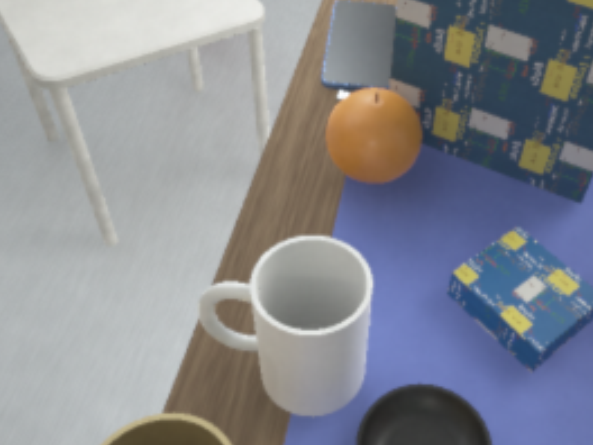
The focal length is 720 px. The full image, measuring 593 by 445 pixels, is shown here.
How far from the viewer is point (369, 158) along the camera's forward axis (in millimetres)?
561

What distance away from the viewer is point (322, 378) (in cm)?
43.8

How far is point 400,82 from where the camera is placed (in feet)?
1.97

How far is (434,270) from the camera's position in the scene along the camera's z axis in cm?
54.7

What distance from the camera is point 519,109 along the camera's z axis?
554 mm

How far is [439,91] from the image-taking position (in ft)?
1.92

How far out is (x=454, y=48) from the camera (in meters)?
0.55

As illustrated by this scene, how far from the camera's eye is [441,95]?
587 millimetres
